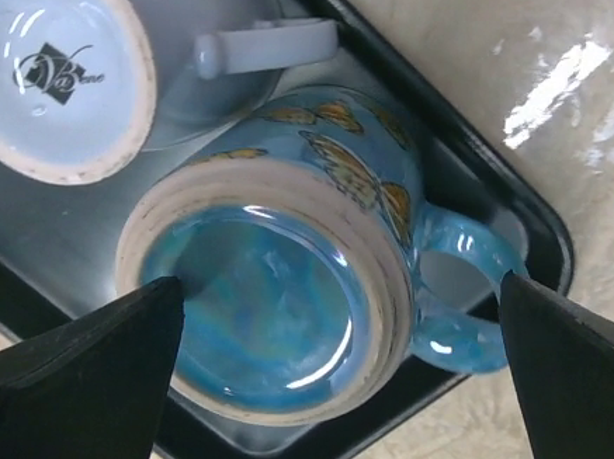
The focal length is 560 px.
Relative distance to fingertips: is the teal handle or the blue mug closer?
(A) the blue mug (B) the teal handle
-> A
